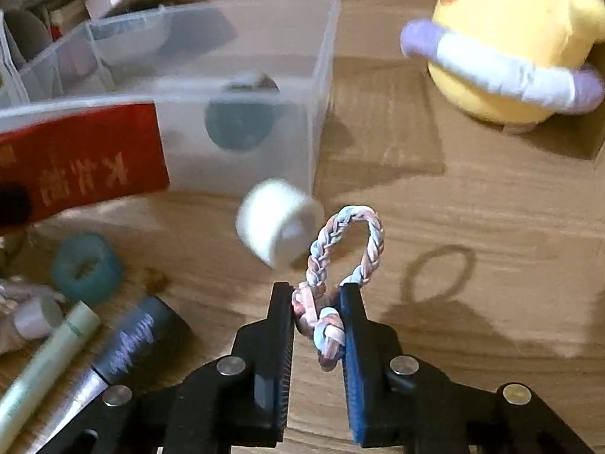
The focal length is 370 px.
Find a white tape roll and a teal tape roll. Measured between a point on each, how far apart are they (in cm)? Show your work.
White tape roll: at (279, 221), depth ≈ 16.1 cm
Teal tape roll: at (101, 278), depth ≈ 16.7 cm
Difference across the image ≈ 10.1 cm
Depth difference = 16.7 - 16.1 = 0.6 cm
Distance = √(difference across the image² + depth difference²) = √(10.1² + 0.6²) = 10.1 cm
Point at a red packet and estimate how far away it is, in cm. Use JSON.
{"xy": [104, 155], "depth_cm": 17.1}
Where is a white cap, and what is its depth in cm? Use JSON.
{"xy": [38, 315], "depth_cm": 14.2}
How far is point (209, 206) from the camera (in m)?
0.219
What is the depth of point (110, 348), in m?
0.128
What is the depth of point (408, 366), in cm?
7.7
